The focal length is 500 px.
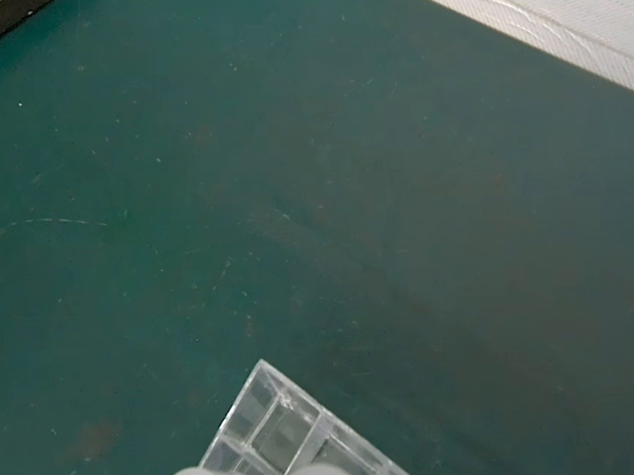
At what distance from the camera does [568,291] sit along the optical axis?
9.35 inches

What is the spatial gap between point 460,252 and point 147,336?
157 millimetres

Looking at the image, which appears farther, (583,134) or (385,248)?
(583,134)

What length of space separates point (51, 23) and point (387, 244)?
10.38 inches

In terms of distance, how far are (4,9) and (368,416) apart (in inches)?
12.60

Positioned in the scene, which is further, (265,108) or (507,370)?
(265,108)

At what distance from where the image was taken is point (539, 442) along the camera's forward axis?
21.1 cm

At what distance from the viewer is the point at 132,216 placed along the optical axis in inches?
10.49

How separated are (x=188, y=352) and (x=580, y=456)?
0.572 ft

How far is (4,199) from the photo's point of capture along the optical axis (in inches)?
10.86

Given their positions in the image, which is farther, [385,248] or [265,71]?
[265,71]

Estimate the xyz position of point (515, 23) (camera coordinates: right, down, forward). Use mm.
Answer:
(122, -123, 317)

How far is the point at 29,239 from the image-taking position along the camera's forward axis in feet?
0.866

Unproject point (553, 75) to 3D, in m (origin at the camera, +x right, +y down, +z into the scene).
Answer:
(0.134, -0.086, 0.292)

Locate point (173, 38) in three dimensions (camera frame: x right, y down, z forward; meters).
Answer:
(-0.091, -0.118, 0.320)

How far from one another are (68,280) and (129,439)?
3.30 inches

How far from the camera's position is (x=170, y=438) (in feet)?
0.716

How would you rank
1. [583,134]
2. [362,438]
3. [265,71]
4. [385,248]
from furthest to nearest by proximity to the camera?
[265,71]
[583,134]
[385,248]
[362,438]

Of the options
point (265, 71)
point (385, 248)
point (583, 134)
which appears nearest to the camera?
point (385, 248)

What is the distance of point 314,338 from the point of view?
234 millimetres

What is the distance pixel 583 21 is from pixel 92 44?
29.9 cm

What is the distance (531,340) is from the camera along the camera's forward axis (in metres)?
0.229

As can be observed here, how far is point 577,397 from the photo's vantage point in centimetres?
21.7
